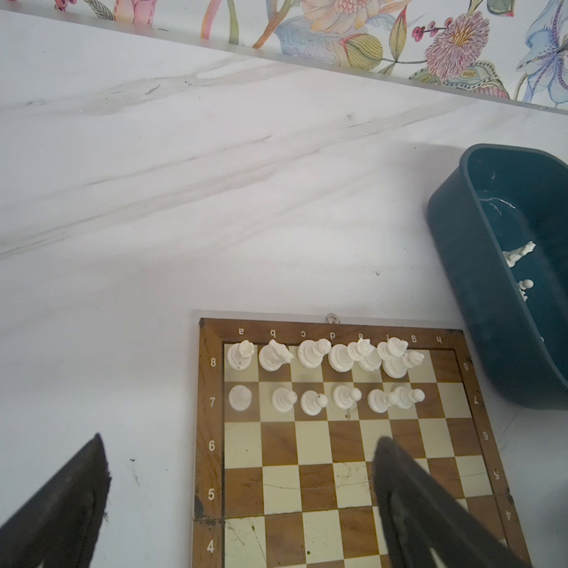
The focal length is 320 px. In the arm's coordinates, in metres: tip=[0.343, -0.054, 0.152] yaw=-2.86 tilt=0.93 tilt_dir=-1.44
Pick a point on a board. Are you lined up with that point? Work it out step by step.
Board: pixel (285, 507)
Where the gripper would land if it went straight down: (197, 449)
Gap right in the image ≈ 0.059 m
Gap up in the image ≈ -0.032 m
Image right, in the arm's axes = (cos(yaw), sin(yaw)) = (cos(-2.86), sin(-2.86)) = (-0.961, -0.278)
Image up, in the arm's axes = (-sin(yaw), cos(yaw)) = (0.278, -0.961)
Move = gap right × image right + gap up × image up = 0.059 × (-0.961, -0.278) + (-0.032) × (0.278, -0.961) = (-0.066, 0.014) m
Target = tip + move = (0.343, -0.054) + (-0.066, 0.014) = (0.277, -0.040) m
Distance to move = √((-0.066)² + 0.014²) = 0.067 m
Lined up (within 0.02 m)? 0.067 ≥ 0.02, so no
